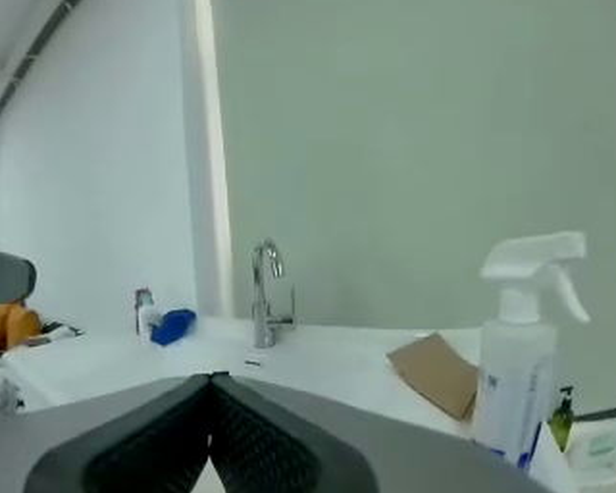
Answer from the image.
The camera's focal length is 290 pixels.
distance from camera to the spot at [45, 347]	21 in.
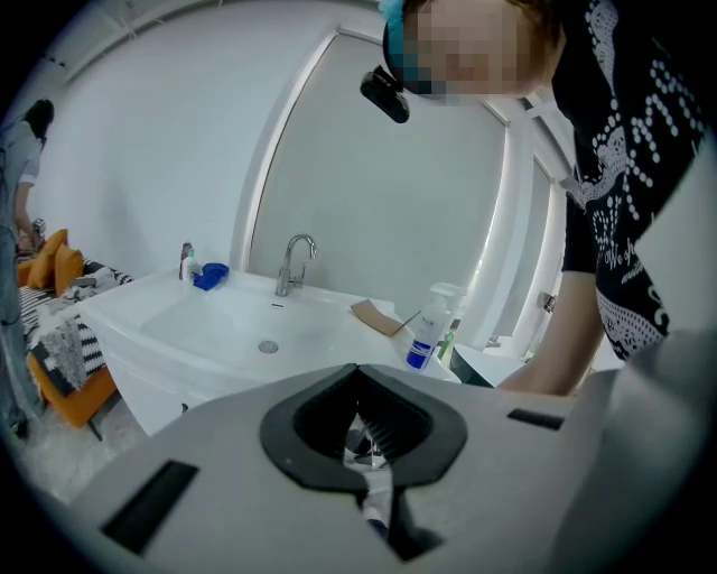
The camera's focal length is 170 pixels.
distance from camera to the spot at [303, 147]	27 in.
